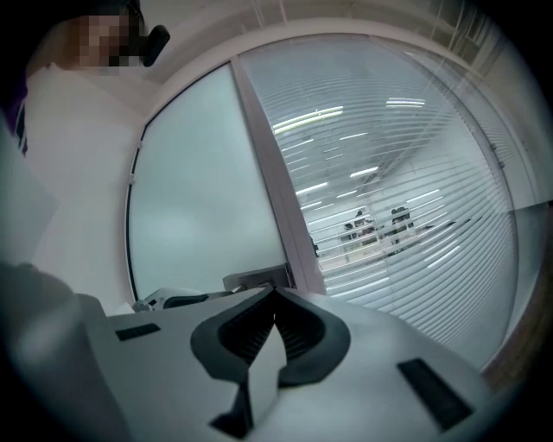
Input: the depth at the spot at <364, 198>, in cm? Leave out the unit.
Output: 25.9
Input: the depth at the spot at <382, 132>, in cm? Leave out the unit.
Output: 26.2
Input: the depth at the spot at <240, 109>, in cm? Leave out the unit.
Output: 40.1
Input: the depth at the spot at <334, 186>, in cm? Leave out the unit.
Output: 27.8
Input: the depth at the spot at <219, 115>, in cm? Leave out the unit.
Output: 43.4
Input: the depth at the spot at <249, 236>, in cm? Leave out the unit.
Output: 32.7
